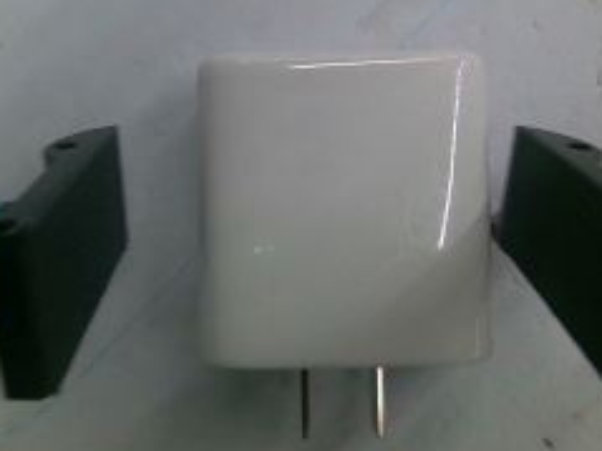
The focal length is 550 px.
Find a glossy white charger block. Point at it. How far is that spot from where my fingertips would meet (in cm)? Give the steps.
Where the fingertips would meet: at (313, 166), depth ≈ 11.2 cm
Glossy white charger block: at (343, 149), depth ≈ 8.8 cm
Forward = object depth - fingertip depth = 8.8 - 11.2 = -2.4 cm
Right of the fingertips ≈ 0.3 cm
Down from the fingertips ≈ -0.3 cm
Straight-line distance = √(forward² + right² + down²) = √((-2.4)² + 0.3² + (-0.3)²) = 2.4 cm
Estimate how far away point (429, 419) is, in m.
0.106
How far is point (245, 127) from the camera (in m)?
0.088
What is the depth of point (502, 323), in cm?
10.7
